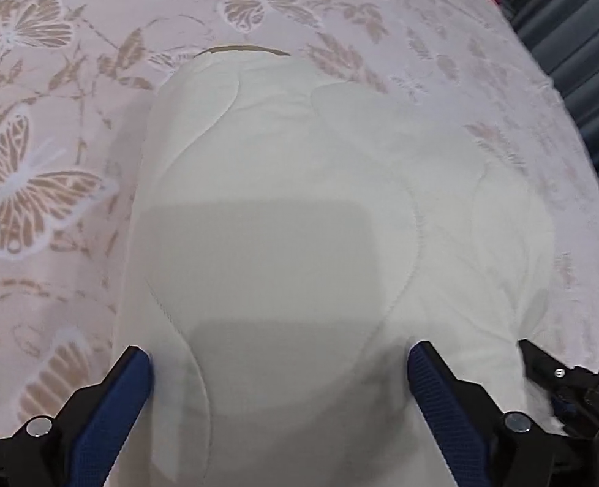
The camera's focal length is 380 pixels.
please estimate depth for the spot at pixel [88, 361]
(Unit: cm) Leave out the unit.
16.5

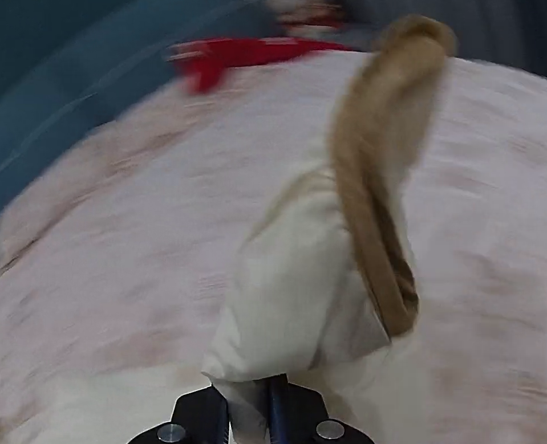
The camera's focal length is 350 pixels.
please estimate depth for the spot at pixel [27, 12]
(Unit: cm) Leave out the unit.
118.1

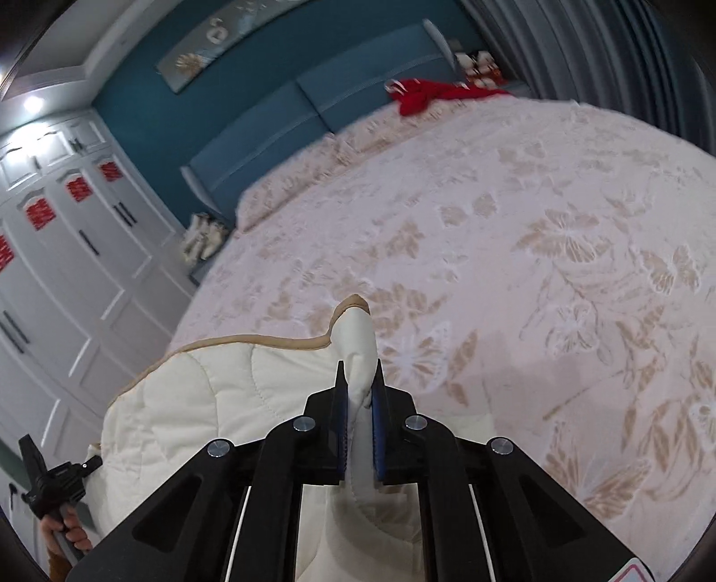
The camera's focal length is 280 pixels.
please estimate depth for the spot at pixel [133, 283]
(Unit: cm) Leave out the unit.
129.3

